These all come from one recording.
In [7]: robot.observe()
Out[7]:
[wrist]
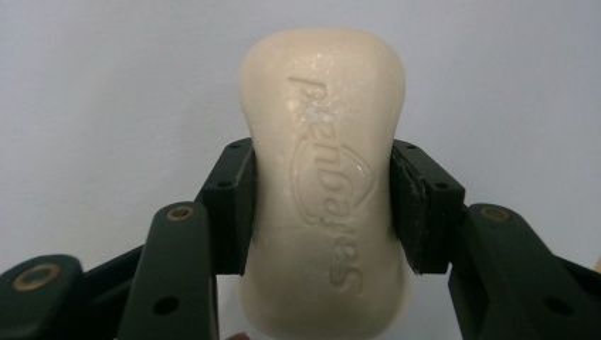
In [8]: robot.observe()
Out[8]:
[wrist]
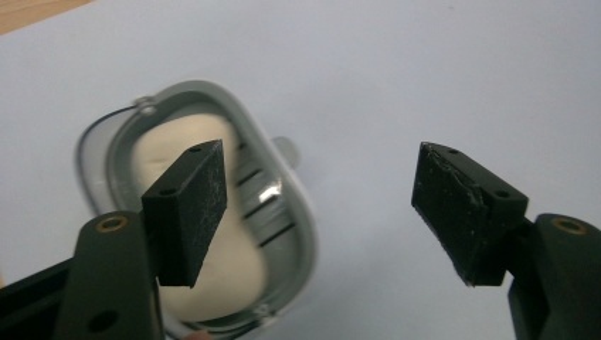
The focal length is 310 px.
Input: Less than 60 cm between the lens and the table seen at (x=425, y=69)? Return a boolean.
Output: True
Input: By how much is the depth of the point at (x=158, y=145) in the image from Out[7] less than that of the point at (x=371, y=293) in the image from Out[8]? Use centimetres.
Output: 5.0 cm.
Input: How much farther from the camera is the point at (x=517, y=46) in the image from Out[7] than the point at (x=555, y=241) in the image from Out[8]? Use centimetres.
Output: 7.9 cm.
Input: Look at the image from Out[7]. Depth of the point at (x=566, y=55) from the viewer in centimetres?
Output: 14.4 cm.
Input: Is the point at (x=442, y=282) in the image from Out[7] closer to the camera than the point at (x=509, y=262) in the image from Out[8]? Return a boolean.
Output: False
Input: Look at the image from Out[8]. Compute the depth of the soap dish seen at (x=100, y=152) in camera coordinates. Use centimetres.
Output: 14.7 cm.
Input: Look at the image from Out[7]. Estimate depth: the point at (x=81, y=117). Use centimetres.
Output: 13.4 cm.
